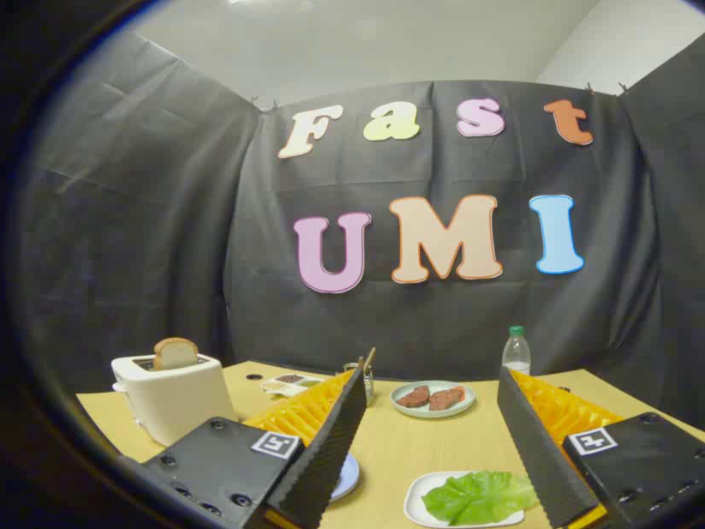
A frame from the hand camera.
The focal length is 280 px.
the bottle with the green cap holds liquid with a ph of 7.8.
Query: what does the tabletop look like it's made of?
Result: it looks like light-coloured wood.
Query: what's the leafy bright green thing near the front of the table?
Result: it's a piece of lettuce.
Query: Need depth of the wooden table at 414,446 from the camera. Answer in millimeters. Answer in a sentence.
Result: Relative to the camera, the wooden table at 414,446 sits at a depth of 414 millimetres.
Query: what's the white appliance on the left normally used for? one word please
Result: toasting
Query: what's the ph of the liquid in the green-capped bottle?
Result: ph 7.8
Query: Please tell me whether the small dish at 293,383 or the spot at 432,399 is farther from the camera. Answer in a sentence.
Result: Of the pair the small dish at 293,383 and the spot at 432,399, the one farther out is the small dish.
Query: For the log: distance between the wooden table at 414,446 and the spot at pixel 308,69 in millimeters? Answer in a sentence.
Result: A string stretched from the wooden table at 414,446 to the spot at pixel 308,69 would measure 2085 millimetres.
